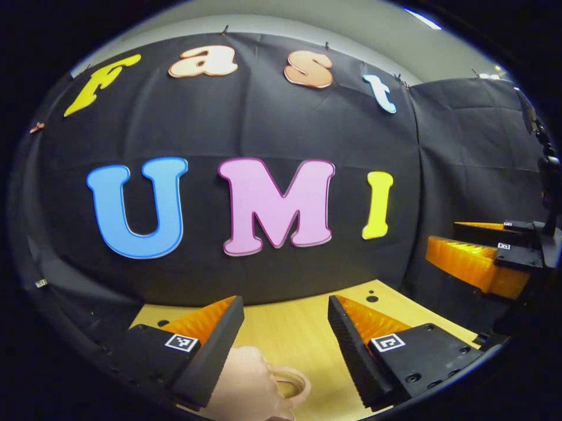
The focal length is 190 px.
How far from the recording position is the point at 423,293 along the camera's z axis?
0.775 m

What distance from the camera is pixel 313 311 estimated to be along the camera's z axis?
25.57 inches

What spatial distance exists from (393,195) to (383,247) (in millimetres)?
277

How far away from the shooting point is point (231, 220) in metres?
0.533

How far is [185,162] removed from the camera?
0.447 m

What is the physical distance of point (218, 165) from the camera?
1.590ft

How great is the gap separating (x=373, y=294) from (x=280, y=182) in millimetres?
706

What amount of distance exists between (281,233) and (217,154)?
1.093 feet

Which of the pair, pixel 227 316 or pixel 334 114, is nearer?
pixel 227 316

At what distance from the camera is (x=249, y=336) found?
0.506m

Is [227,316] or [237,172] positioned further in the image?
[237,172]

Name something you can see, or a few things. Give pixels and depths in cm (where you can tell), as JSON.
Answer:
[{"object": "loop handle", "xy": [292, 380]}, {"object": "light wood table", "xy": [298, 333], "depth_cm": 52.6}]

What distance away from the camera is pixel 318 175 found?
593 millimetres

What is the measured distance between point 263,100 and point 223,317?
0.596 m

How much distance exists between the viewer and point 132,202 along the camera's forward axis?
0.407m

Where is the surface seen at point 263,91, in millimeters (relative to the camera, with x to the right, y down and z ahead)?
(-61, -417, 474)

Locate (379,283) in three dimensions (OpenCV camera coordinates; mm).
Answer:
(501, 424, 810)
